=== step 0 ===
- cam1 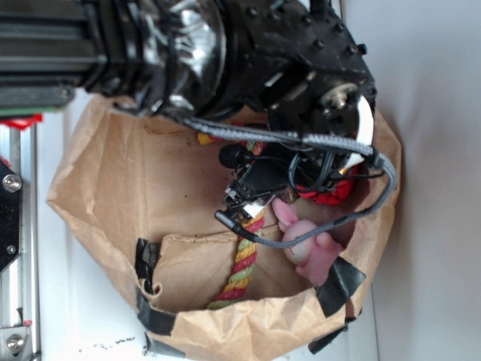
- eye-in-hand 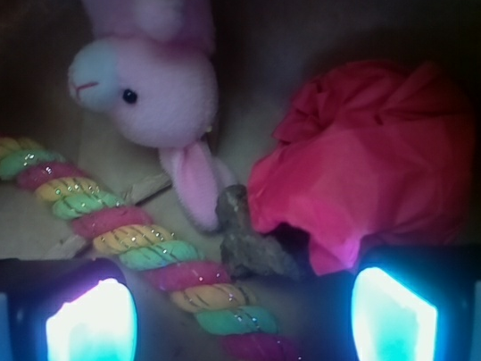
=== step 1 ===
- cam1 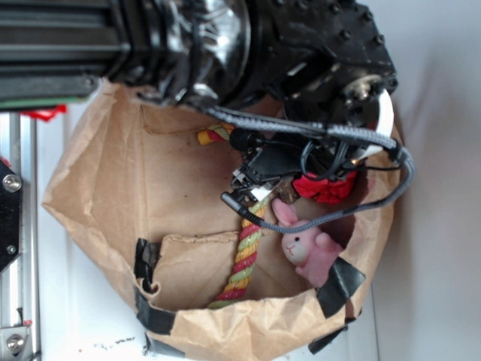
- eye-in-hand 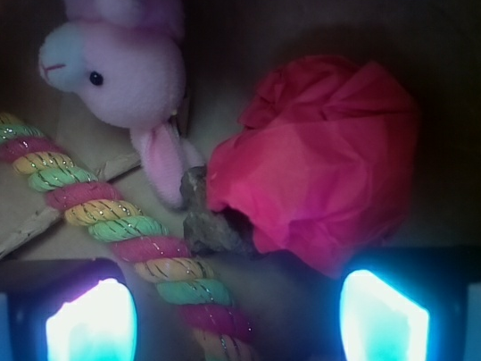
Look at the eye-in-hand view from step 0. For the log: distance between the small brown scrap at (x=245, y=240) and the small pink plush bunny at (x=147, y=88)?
Roughly 50mm in a straight line.
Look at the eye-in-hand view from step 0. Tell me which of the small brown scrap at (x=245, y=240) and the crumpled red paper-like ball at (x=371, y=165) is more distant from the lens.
The small brown scrap is the more distant one.
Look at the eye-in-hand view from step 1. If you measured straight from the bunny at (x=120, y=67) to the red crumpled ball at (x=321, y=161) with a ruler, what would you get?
60mm or so.
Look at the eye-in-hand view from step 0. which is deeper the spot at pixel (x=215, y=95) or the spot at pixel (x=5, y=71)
The spot at pixel (x=5, y=71) lies farther out.
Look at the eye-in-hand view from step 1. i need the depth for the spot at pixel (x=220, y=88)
It's about 112mm away.
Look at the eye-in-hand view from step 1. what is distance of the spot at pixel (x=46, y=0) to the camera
Looks like 122mm.
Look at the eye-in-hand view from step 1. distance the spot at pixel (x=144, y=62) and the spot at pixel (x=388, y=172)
70mm or so.
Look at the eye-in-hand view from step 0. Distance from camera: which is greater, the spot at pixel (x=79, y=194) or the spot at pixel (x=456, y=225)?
I'd go with the spot at pixel (x=79, y=194).
